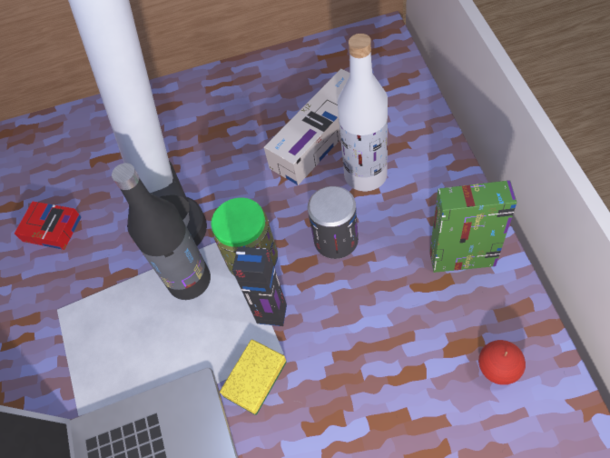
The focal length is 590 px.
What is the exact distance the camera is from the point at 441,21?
1.117m

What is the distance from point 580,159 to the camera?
6.613 feet

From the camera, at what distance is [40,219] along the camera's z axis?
3.480 feet

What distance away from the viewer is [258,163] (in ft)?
3.644

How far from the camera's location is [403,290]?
94.4 cm

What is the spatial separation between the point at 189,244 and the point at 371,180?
33.8 centimetres

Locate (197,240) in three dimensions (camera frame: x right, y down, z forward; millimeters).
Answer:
(-185, 19, 1014)

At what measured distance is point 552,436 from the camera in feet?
2.659

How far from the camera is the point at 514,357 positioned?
0.816 m

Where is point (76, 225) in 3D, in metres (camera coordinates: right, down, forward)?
(-0.423, -0.006, 1.081)

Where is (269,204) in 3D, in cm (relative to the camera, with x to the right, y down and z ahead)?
(-6.4, -4.5, 105.9)

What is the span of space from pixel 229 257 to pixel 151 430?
27.8cm

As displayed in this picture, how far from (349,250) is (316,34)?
1.783 ft

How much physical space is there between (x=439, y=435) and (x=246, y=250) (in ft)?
1.201

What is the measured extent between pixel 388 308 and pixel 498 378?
18.9 cm

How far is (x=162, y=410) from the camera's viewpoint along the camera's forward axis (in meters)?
0.870

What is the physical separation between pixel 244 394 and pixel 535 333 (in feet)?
1.415

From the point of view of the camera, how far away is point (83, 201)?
3.646ft
